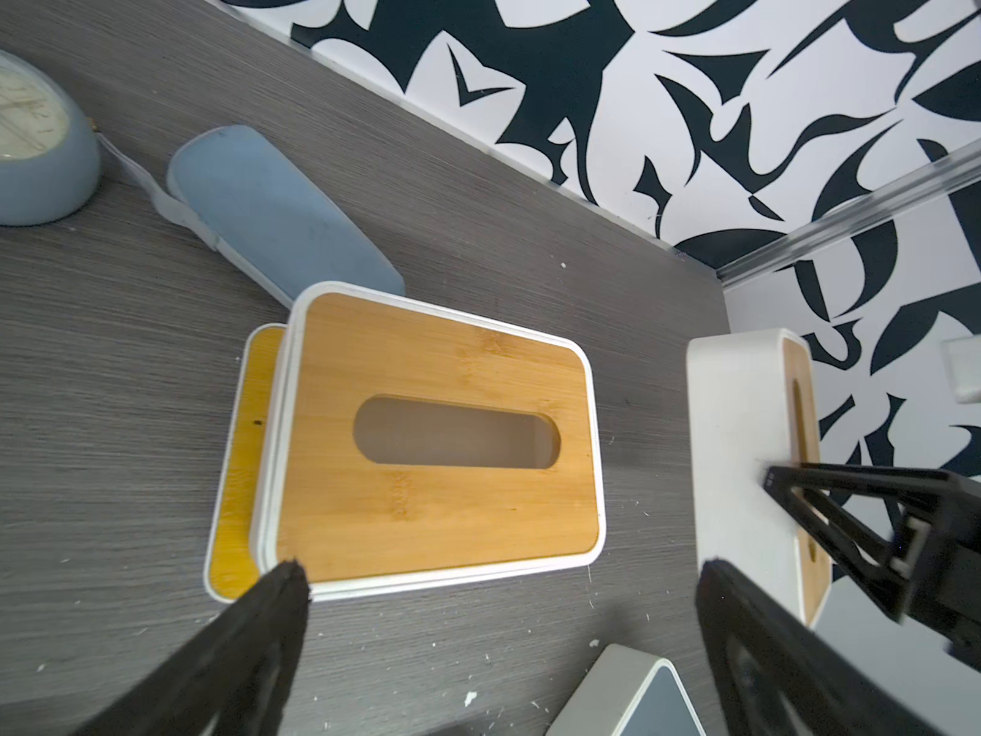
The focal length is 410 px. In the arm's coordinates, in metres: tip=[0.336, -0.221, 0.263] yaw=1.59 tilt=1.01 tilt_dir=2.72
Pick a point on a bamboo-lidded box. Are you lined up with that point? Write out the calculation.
Bamboo-lidded box: at (433, 473)
Where the gripper would land, going straight down: (364, 568)
Gap right in the picture ≈ 0.027 m
Gap up in the picture ≈ 0.037 m
Picture right, in the arm's axes = (cos(yaw), sin(yaw)) = (cos(1.59), sin(1.59)) = (-0.019, 1.000)
Picture up, in the arm's axes = (-sin(yaw), cos(yaw)) = (-1.000, -0.019)
Move = gap right × picture right + gap up × picture up = 0.027 × (-0.019, 1.000) + 0.037 × (-1.000, -0.019) = (-0.038, 0.026) m
Target = tip + move = (0.336, -0.221) + (-0.038, 0.026) = (0.298, -0.195) m
Length of the move = √((-0.038)² + 0.026²) = 0.046 m
Lined up (within 0.02 m)? 0.046 ≥ 0.02, so no
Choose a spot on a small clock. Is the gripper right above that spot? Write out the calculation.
Small clock: at (12, 177)
Where the gripper would land, going straight down: (364, 568)
Gap right in the picture ≈ -0.182 m
Gap up in the picture ≈ 0.181 m
Picture right, in the arm's axes = (cos(yaw), sin(yaw)) = (cos(1.59), sin(1.59)) = (-0.019, 1.000)
Picture up, in the arm's axes = (-sin(yaw), cos(yaw)) = (-1.000, -0.019)
Move = gap right × picture right + gap up × picture up = -0.182 × (-0.019, 1.000) + 0.181 × (-1.000, -0.019) = (-0.178, -0.185) m
Target = tip + move = (0.336, -0.221) + (-0.178, -0.185) = (0.158, -0.406) m
Length of the move = √((-0.178)² + (-0.185)²) = 0.257 m
Lined up (within 0.02 m)? 0.257 ≥ 0.02, so no
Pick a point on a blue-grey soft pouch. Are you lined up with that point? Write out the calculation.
Blue-grey soft pouch: at (245, 197)
Where the gripper would land, going straight down: (364, 568)
Gap right in the picture ≈ -0.079 m
Gap up in the picture ≈ 0.220 m
Picture right, in the arm's axes = (cos(yaw), sin(yaw)) = (cos(1.59), sin(1.59)) = (-0.019, 1.000)
Picture up, in the arm's axes = (-sin(yaw), cos(yaw)) = (-1.000, -0.019)
Move = gap right × picture right + gap up × picture up = -0.079 × (-0.019, 1.000) + 0.220 × (-1.000, -0.019) = (-0.218, -0.083) m
Target = tip + move = (0.336, -0.221) + (-0.218, -0.083) = (0.118, -0.304) m
Length of the move = √((-0.218)² + (-0.083)²) = 0.233 m
Lined up (within 0.02 m)? 0.233 ≥ 0.02, so no
